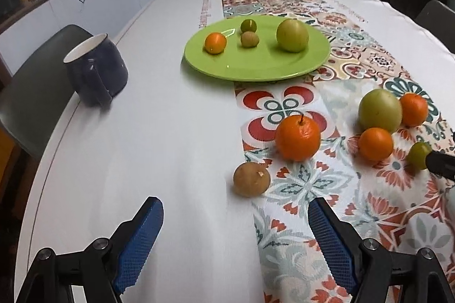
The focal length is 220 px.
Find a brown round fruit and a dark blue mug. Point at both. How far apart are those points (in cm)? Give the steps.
Brown round fruit: at (251, 178), depth: about 15.9 cm
Dark blue mug: at (96, 67), depth: about 23.8 cm
Gap across the image: about 23.4 cm
Depth gap = 23.8 - 15.9 = 7.9 cm
Distance = sqrt(gap across the image^2 + depth gap^2) = sqrt(23.4^2 + 7.9^2) = 24.7 cm
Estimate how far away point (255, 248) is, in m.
0.149
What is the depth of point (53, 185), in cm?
20.0
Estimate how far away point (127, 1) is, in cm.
132.9
